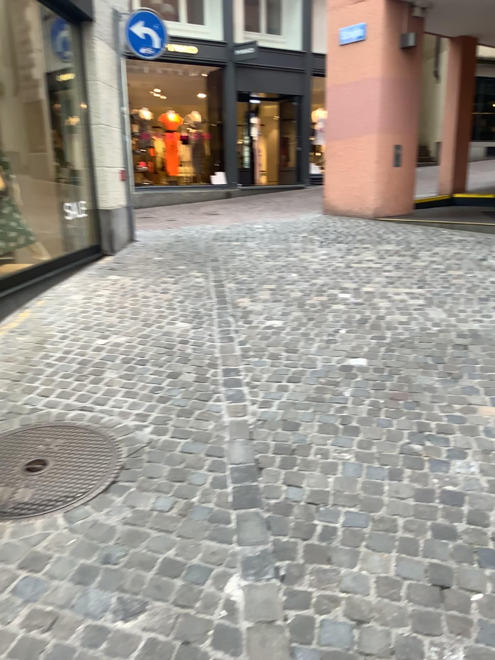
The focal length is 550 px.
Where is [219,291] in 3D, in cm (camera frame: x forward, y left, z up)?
(488, 24, 28)

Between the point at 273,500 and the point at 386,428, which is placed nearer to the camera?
the point at 273,500

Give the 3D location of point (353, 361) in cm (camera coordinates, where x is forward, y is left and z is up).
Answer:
(341, -67, -24)

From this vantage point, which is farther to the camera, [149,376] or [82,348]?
[82,348]

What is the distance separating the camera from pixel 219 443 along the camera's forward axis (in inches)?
103

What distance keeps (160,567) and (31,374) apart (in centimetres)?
183

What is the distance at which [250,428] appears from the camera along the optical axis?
2740 millimetres

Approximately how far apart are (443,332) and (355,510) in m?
2.00

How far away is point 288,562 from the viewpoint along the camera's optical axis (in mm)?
1911

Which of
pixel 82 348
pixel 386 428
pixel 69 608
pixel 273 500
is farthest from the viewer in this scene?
pixel 82 348

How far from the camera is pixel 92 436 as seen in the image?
269 centimetres

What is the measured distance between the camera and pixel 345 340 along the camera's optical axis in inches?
147

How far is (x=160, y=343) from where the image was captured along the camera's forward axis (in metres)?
3.76

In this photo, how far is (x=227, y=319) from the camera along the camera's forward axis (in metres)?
4.21

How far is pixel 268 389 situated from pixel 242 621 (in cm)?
154

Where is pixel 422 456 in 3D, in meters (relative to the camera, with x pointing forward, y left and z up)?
(2.43, -0.78, -0.59)

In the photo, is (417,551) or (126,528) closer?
(417,551)

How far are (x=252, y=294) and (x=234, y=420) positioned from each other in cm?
212

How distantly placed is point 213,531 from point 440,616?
0.82 m

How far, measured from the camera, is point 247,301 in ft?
15.1

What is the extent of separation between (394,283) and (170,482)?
3.15 meters

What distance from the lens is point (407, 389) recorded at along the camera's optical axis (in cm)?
303

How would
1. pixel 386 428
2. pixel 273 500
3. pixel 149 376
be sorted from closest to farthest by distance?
pixel 273 500, pixel 386 428, pixel 149 376
